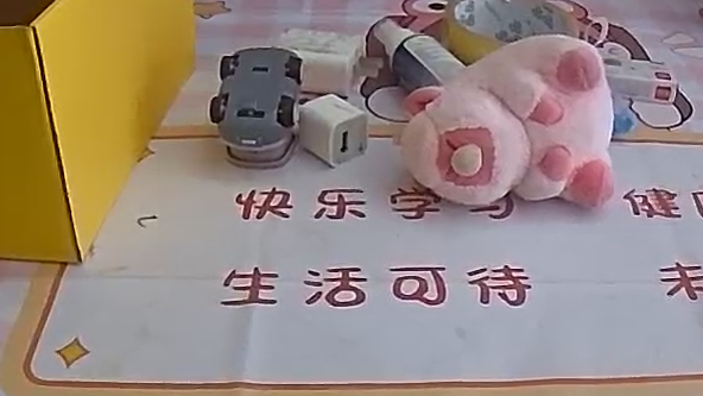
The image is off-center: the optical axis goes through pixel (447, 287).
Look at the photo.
Query: Can you work out the 3D position of the tube-shaped bottle relative to the camera? Please use x right, y down, z forward and give the numbers in mm.
Result: (-5, -117, 505)
Query: Hey, could you tell me where the toy car sits relative to the gripper camera? Give me x, y, z in mm, with the axes defined as x right, y down, z forward.
Result: (-85, -79, 437)
Query: Where in 3D space is the pink plush pig, relative to the camera? Use the camera axes x right, y down, z forward and give the answer in mm.
Result: (39, -56, 410)
